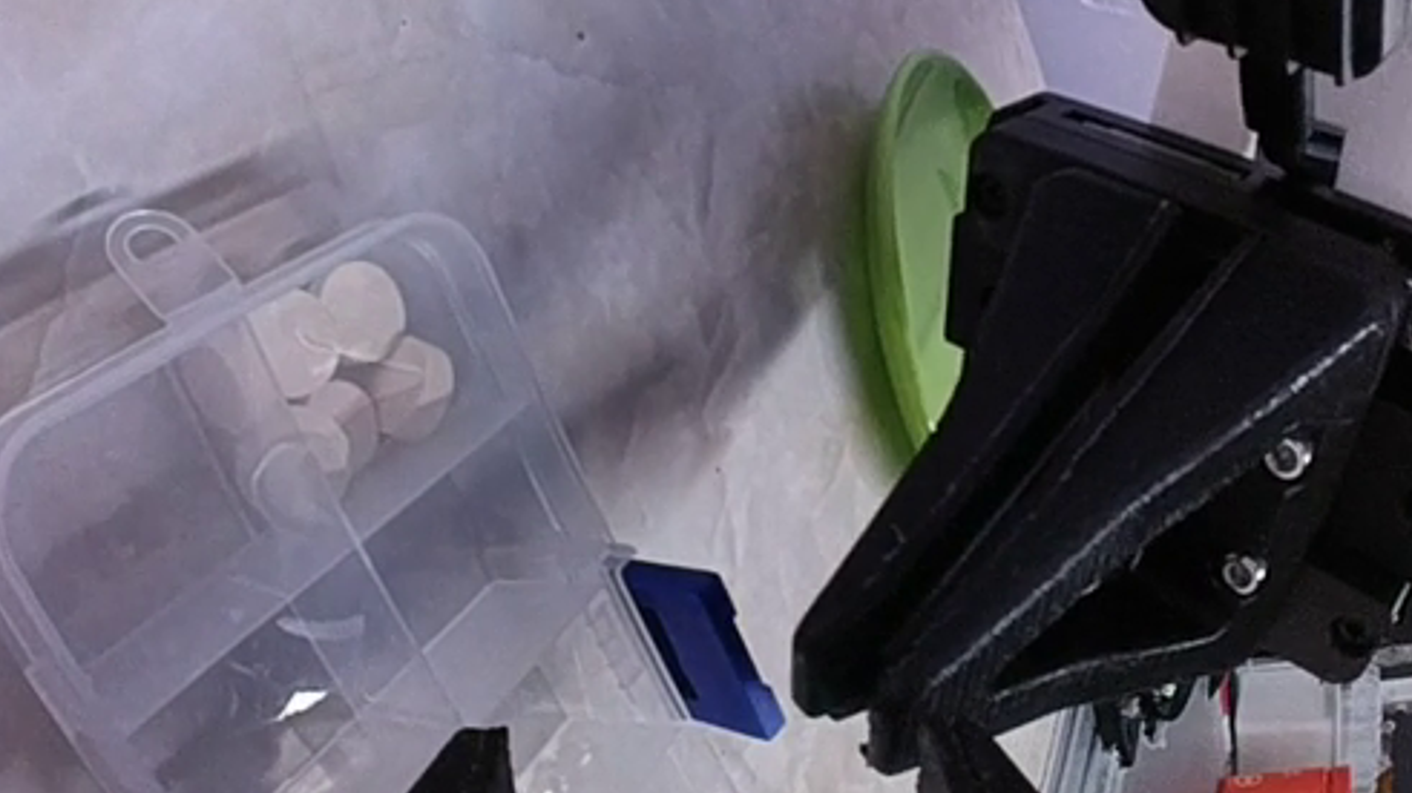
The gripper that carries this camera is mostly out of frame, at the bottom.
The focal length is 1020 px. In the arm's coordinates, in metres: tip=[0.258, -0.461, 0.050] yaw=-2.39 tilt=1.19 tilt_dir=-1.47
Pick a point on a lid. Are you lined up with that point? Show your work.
Lid: at (257, 613)
Where the gripper would land if lowered straight down: (438, 745)
Error right in the image ≈ -0.027 m
Error up in the image ≈ 0.015 m
Image right, in the arm's axes = (cos(yaw), sin(yaw)) = (cos(-2.39), sin(-2.39)) = (-0.731, -0.683)
Image up, in the arm's axes = (-sin(yaw), cos(yaw)) = (0.683, -0.731)
Move = error right · image right + error up · image up = -0.027 · (-0.731, -0.683) + 0.015 · (0.683, -0.731) = (0.030, 0.007) m
New position = tip + move = (0.258, -0.461) + (0.030, 0.007) = (0.288, -0.454) m
Distance to move = √(0.030² + 0.007²) = 0.031 m
Lined up (within 0.02 m)? 0.031 ≥ 0.02, so no
